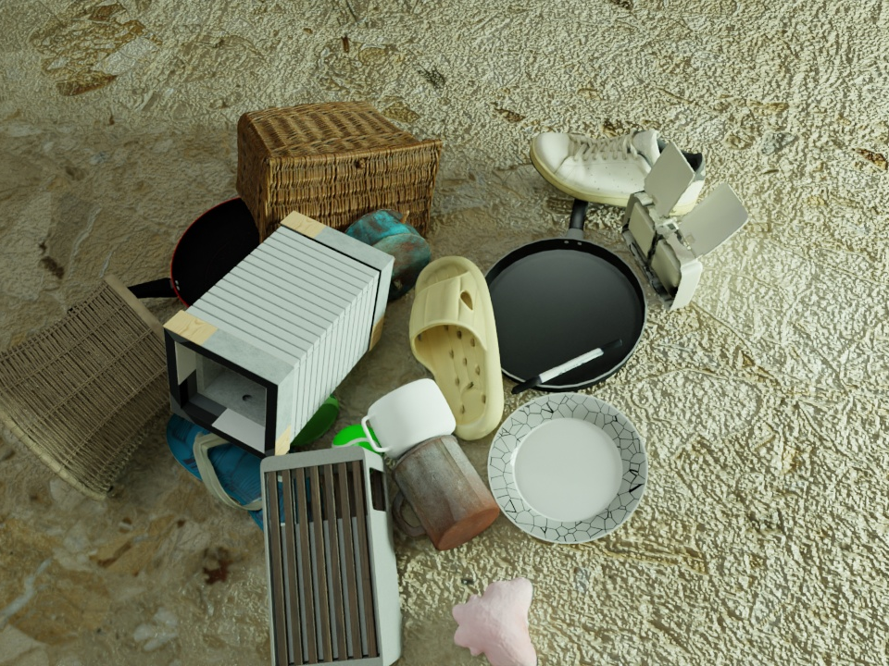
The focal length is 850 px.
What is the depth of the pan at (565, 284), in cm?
114.0
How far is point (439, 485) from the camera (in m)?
0.95
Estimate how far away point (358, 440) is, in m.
1.01
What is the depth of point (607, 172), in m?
1.09
